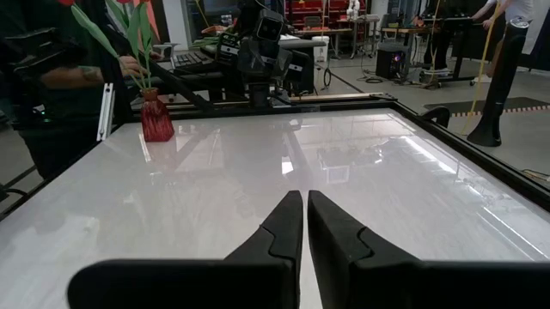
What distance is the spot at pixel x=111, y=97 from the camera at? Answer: It's 68.8 centimeters away.
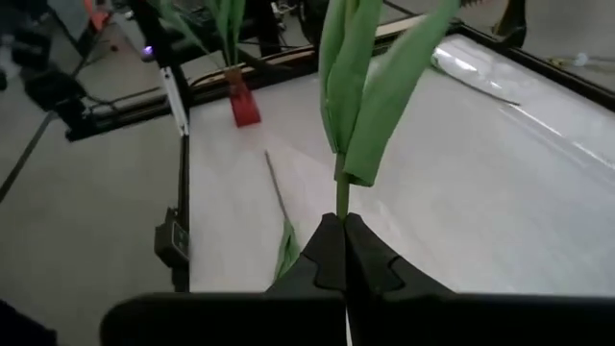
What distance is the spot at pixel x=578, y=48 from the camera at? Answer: It's 242.3 centimeters away.
